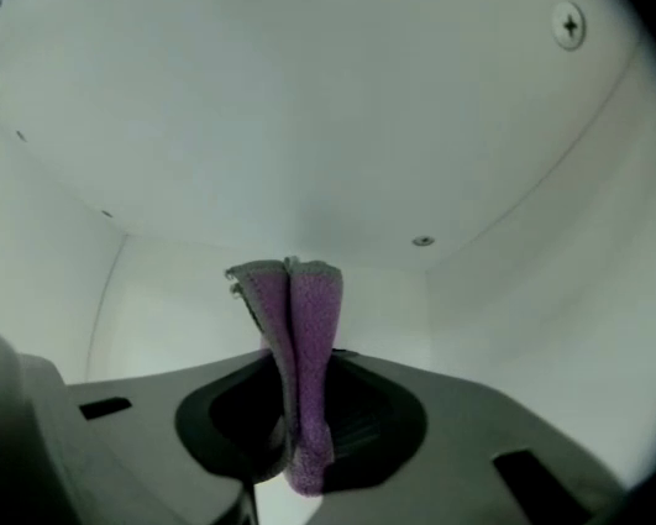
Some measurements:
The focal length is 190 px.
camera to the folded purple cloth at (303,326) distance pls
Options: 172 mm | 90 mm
90 mm

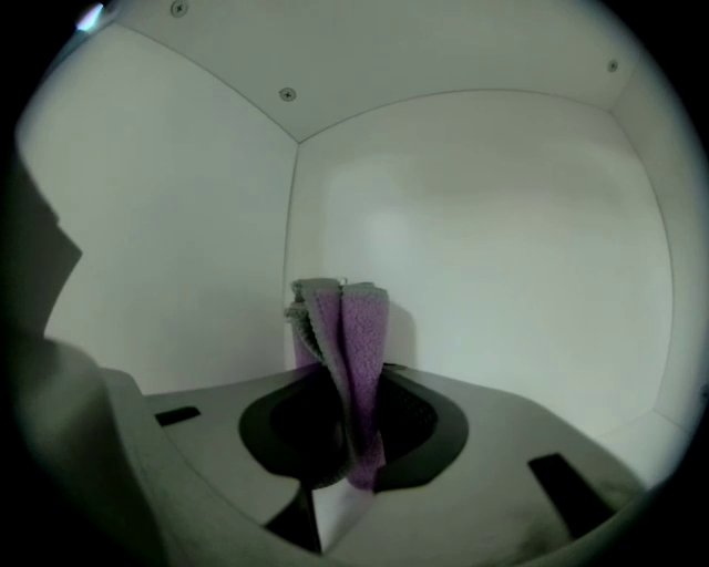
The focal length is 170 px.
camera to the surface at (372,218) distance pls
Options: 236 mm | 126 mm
126 mm

